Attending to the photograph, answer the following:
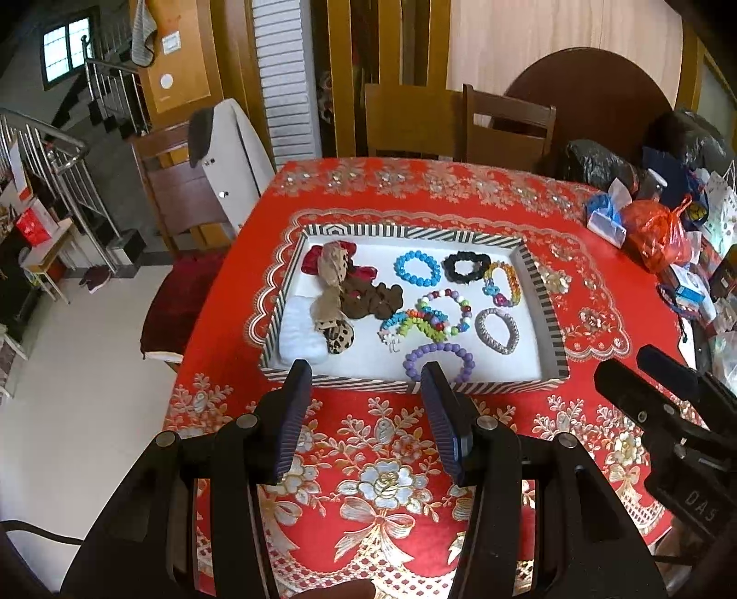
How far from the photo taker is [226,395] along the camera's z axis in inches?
10.85

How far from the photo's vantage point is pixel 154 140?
62.2 centimetres

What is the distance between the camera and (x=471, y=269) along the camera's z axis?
0.39 m

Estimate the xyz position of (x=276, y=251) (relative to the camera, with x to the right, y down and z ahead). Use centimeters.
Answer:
(-13.5, -7.6, 41.6)

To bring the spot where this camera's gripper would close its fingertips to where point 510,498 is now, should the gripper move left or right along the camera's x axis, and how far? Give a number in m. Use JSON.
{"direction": "right", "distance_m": 0.034}

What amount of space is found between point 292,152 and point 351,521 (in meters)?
1.22

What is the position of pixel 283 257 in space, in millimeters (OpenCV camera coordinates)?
(-122, -65, 408)

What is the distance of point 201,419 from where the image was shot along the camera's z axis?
255mm

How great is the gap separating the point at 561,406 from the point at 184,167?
3.569 ft

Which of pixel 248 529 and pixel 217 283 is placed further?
pixel 217 283

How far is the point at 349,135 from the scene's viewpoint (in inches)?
39.37

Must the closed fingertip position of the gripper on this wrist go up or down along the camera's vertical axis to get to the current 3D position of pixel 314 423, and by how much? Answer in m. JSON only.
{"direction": "down", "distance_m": 0.086}

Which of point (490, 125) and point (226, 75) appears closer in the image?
point (226, 75)

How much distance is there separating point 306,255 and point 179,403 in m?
0.26

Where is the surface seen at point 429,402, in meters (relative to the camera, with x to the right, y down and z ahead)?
(0.025, 0.039, 0.103)

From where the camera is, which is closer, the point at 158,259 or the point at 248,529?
the point at 248,529

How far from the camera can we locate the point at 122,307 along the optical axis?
1.32 meters

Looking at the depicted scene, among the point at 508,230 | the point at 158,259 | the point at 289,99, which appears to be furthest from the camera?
the point at 158,259

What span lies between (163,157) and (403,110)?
100.7 centimetres

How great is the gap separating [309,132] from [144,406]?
1415 mm

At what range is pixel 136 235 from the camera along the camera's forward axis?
156.8 centimetres

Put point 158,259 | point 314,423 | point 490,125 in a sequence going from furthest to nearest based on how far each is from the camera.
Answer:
point 158,259, point 490,125, point 314,423

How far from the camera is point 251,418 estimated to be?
0.08 meters

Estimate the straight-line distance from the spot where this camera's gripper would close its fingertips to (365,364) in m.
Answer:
0.17

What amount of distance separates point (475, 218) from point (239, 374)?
448mm

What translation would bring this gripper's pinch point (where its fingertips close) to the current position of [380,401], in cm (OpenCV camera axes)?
(1.6, 6.6, 14.4)

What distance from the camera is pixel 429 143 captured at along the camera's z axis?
3.050ft
